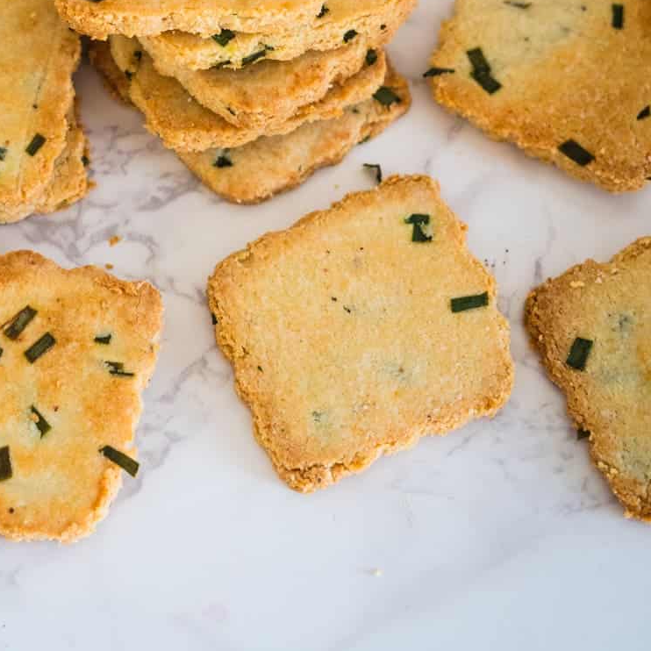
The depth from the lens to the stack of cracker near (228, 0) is 48.8 cm.
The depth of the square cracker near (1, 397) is 48.0 cm.
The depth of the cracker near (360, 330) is 48.7 cm.
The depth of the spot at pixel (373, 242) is 49.7 cm.
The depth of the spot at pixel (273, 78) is 49.7 cm.
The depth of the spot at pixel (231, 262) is 49.5 cm.
